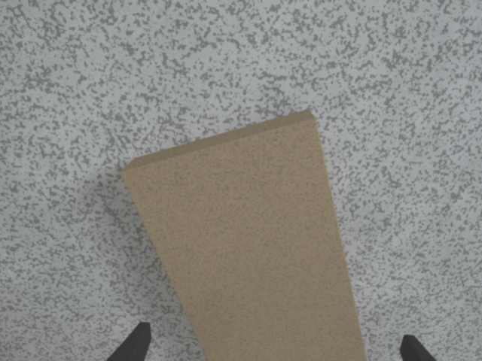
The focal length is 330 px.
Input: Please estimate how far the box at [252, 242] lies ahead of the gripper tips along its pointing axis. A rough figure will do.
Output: About 6 centimetres, forward only.
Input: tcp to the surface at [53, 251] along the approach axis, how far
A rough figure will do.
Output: 8 centimetres.
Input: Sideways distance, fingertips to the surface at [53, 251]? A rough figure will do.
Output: My estimate is 15 centimetres to the left.
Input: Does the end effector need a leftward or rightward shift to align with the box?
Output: Left!
